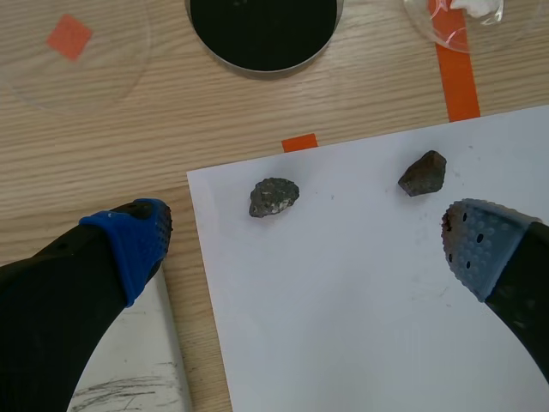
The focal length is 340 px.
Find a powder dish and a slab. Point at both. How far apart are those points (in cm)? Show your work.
Powder dish: at (263, 29), depth ≈ 19.3 cm
Slab: at (147, 378), depth ≈ 18.1 cm
Difference in the image plane ≈ 20.5 cm
Depth difference = 19.3 - 18.1 = 1.2 cm
Total distance = √(difference in the image plane² + depth difference²) = √(20.5² + 1.2²) = 20.5 cm
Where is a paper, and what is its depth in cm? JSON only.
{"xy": [343, 326], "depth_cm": 19.9}
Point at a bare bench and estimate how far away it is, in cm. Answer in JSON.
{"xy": [172, 129], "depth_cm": 19.3}
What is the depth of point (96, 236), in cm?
8.1
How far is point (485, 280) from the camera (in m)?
0.090
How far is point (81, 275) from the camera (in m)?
0.076
